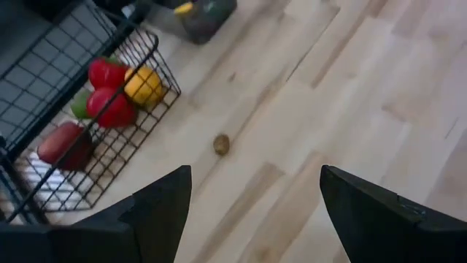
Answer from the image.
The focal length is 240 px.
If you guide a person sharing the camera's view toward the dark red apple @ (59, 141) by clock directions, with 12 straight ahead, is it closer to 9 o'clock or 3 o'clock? 9 o'clock
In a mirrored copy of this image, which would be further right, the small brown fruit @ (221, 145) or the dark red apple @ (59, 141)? the dark red apple
